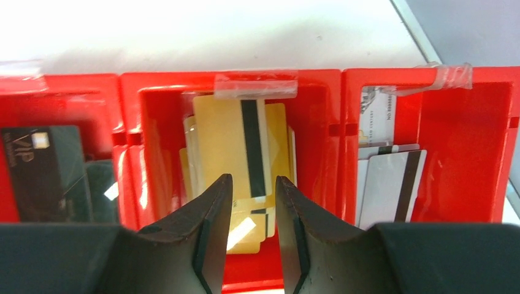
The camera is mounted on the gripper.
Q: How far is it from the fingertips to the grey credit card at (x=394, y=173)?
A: about 146 mm
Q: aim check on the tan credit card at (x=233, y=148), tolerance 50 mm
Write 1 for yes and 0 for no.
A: 1
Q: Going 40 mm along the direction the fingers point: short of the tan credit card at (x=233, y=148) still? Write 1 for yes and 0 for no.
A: 1
